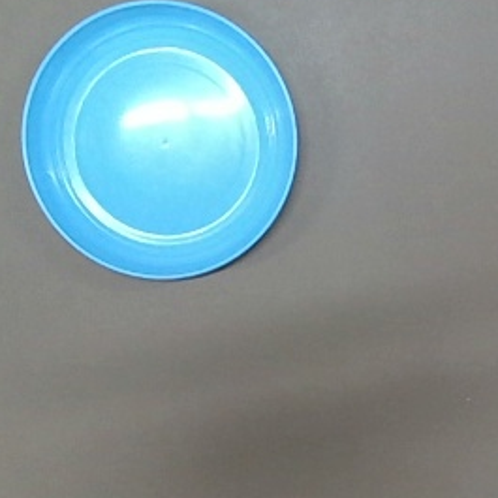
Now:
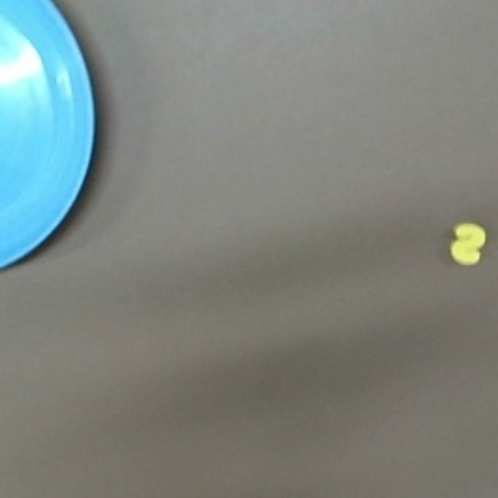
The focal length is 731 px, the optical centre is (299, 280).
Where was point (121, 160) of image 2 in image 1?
[308, 186]
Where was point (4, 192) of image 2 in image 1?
[213, 211]
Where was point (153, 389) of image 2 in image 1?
[321, 380]
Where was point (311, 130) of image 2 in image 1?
[463, 165]
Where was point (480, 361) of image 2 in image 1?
out of view
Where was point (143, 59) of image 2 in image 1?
[331, 105]
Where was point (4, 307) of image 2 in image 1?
[203, 307]
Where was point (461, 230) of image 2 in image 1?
out of view
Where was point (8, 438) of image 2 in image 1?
[196, 421]
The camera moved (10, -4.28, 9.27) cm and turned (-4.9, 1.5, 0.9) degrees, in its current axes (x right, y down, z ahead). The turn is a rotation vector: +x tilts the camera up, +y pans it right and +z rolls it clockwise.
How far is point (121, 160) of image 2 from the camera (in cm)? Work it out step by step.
Match in image 1: (308, 186)
Lens distortion: small
Corrected for the turn = (308, 186) rotated by (4.9, -1.5, -0.9) degrees = (287, 122)
Disparity in x = 287 − 121 = 166 px
Pixels from centre = 287 − 299 = -12 px
Depth = (focal length × move right − pixels from centre × move ahead) / disparity = (731 × 10 − (-12) × 9.27) / 166 = (7310 − (-111.24)) / 166 = 7421.24 / 166 = 44.7 cm
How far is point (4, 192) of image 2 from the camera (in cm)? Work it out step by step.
Match in image 1: (213, 211)
Lens distortion: small
Corrected for the turn = (213, 211) rotated by (4.9, -1.5, -0.9) degrees = (191, 148)
Disparity in x = 191 − 4 = 187 px
Pixels from centre = 191 − 299 = -108 px
Depth = (focal length × move right − pixels from centre × move ahead) / disparity = (731 × 10 − (-108) × 9.27) / 187 = (7310 − (-1001.16)) / 187 = 8311.16 / 187 = 44.4 cm
